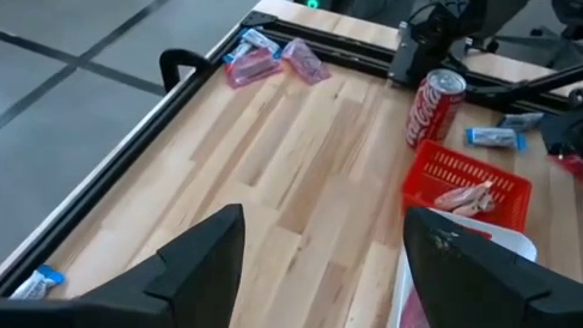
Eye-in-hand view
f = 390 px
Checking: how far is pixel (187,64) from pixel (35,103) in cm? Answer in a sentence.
In the real scene, pixel (187,64) and pixel (35,103) are separated by 163 centimetres, point to point.
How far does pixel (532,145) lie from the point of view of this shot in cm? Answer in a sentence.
Seen from the camera, pixel (532,145) lies at a depth of 64 centimetres.
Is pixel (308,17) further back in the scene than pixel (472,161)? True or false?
true
